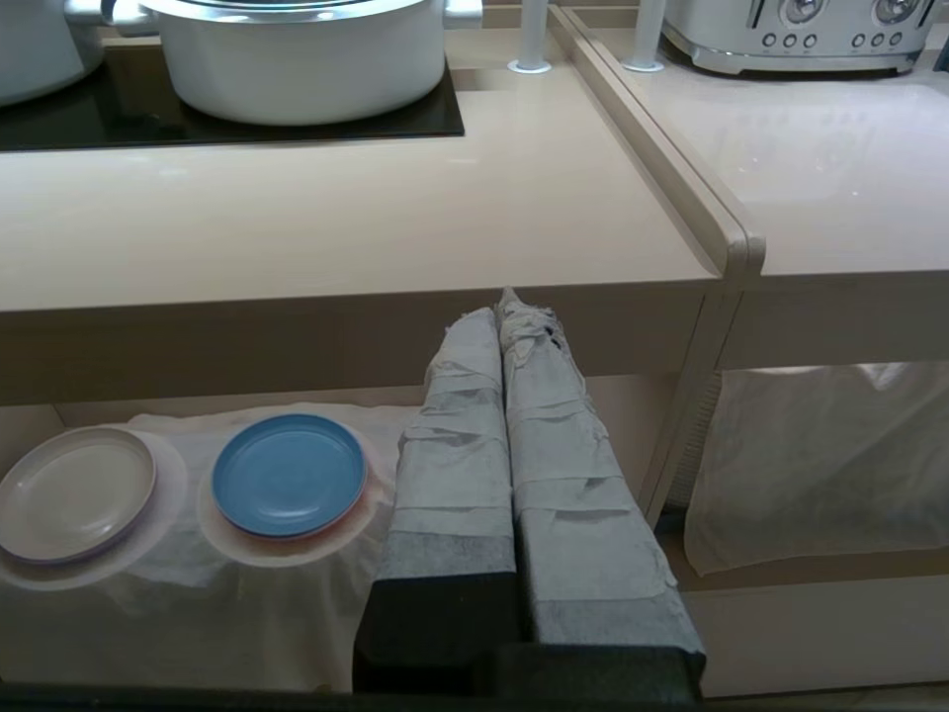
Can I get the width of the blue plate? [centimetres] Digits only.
19.7
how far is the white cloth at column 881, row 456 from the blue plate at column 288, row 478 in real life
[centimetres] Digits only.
77.0
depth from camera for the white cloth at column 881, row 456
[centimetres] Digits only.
80.7
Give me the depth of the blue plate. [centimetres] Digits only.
84.6
